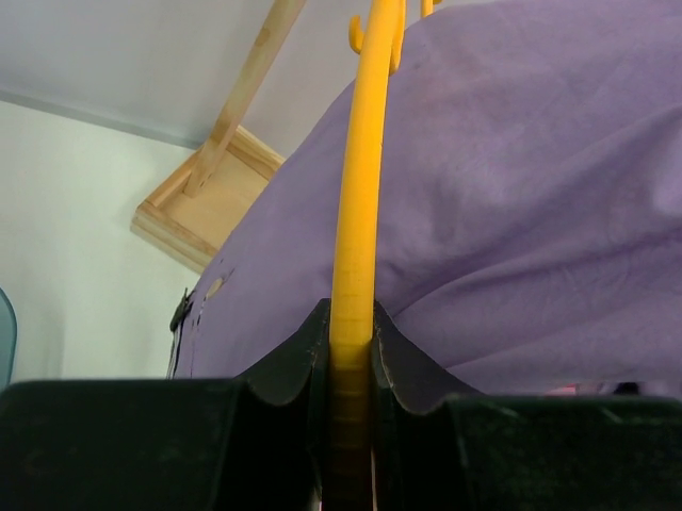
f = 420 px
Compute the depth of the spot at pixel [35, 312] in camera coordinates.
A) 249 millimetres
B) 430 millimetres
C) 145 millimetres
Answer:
B)
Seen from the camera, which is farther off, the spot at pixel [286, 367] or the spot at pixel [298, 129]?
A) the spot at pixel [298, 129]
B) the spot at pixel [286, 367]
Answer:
A)
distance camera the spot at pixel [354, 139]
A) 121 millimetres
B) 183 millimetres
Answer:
A)
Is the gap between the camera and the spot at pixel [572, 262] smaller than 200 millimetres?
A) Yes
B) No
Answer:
A)
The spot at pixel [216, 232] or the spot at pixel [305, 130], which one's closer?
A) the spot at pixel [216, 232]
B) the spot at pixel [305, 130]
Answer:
A)
